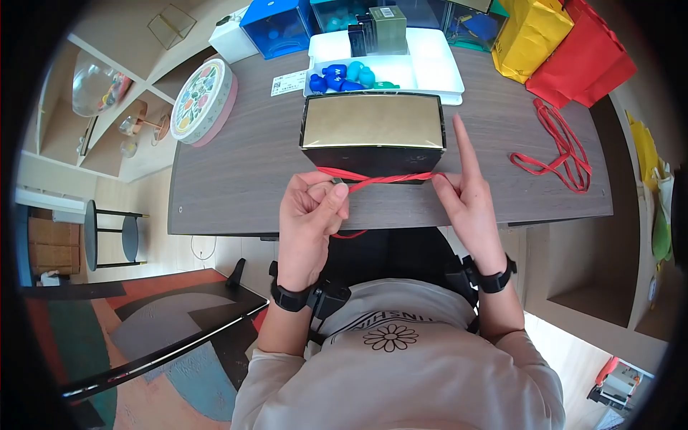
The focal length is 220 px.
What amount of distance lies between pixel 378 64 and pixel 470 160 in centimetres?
23.4

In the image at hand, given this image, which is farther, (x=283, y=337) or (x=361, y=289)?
(x=361, y=289)

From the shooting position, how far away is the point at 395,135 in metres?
0.18

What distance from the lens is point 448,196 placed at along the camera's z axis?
0.752 ft

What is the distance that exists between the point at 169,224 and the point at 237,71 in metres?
0.40

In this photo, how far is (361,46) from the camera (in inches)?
11.22

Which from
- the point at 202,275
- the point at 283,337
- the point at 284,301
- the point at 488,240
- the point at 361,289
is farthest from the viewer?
the point at 202,275

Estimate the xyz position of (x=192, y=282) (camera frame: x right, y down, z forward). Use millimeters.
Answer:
(-794, 314, 851)

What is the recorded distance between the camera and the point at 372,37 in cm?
28.7

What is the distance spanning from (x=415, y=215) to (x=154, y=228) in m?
1.84

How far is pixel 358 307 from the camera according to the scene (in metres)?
0.34

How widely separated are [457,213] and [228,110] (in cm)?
44.9

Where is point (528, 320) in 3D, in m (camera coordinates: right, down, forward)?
(0.999, 0.575, 0.842)

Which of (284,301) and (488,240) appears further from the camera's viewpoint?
(284,301)

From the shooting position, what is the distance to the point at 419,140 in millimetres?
180

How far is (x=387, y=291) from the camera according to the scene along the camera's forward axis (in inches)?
13.61

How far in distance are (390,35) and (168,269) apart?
5.447 feet

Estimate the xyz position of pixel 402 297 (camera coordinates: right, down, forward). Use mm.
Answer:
(81, 127, 332)

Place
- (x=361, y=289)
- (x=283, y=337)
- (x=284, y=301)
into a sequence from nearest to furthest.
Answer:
(x=284, y=301)
(x=283, y=337)
(x=361, y=289)

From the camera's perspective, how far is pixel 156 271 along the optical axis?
106.3 centimetres

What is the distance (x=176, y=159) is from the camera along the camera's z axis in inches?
15.04

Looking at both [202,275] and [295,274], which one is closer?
[295,274]

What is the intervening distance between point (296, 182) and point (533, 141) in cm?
41.0
